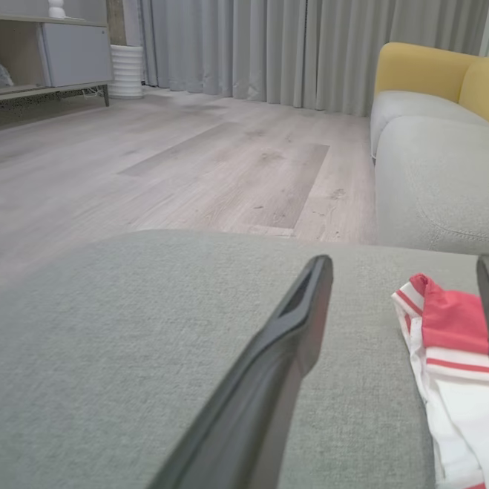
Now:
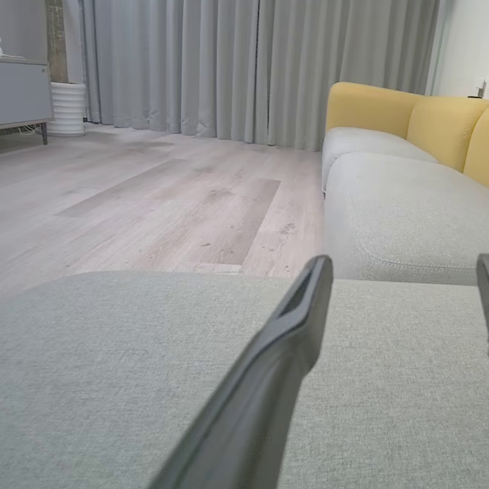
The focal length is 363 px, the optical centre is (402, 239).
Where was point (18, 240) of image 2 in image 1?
[83, 197]
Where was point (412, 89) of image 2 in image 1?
[466, 49]
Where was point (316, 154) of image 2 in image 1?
[364, 119]
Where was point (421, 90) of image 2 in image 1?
[475, 50]
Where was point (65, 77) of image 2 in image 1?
[124, 40]
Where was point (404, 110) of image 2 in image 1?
[458, 72]
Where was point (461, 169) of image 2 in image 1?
out of view
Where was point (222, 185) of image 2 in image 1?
[272, 148]
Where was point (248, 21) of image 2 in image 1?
out of view
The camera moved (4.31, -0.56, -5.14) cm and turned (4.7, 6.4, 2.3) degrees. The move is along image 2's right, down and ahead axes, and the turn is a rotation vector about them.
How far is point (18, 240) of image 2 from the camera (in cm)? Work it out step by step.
Same point in image 1: (83, 197)
Lens distortion: too large to triangulate
Estimated depth ≈ 107.6 cm
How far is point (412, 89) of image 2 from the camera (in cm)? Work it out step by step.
Same point in image 1: (466, 49)
Lens distortion: small
With the camera's turn undone = (466, 49) rotated by (-4.7, -6.4, -2.3) degrees = (417, 86)
Disparity in x = 417 − 412 = 5 px, too small to triangulate
Estimated depth ≈ 355.8 cm
